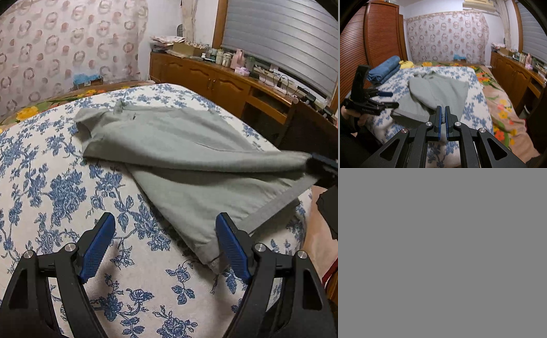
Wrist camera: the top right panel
Question: Tell me if the yellow plush toy at (406,64) is farther away than the flowered blanket at (499,103).
Answer: Yes.

Question: Give me the direct distance from point (436,147) to the yellow plush toy at (406,64). Round it. Write numbers in words.
Answer: One hundred twenty-nine centimetres.

Question: Estimate the camera's range to point (436,147). Round it. Write numbers in words.
Answer: Fifteen centimetres.

Question: What's the distance from my viewpoint to point (474,99)? Round it. Write numbers in words.
Answer: Twenty-six centimetres.

Question: What's the camera depth reading for point (490,125)? Round it. Write numbers in words.
Answer: Seventeen centimetres.

